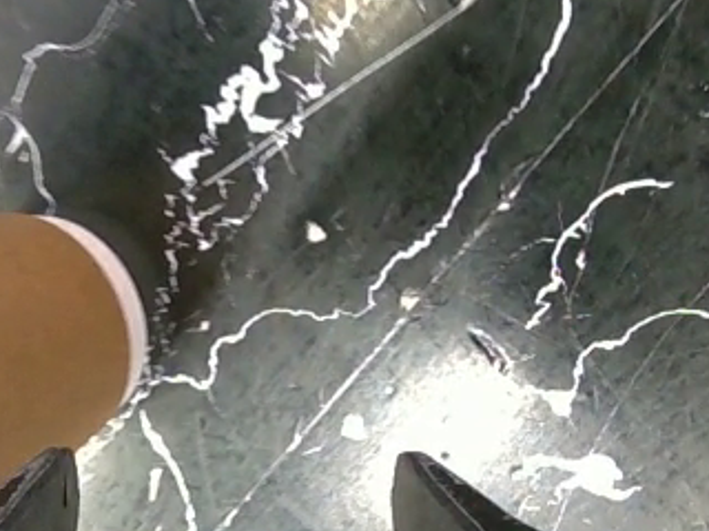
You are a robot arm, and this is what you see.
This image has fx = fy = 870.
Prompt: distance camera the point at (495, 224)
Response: It's roughly 19.2 centimetres from the lens.

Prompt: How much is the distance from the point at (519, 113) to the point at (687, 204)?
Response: approx 3.7 centimetres

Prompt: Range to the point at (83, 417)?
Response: Close to 19.4 centimetres.

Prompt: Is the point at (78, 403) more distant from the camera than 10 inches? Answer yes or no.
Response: no

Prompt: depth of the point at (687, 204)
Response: Estimated at 18.0 centimetres.

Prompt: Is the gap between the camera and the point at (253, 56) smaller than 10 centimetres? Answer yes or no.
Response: no

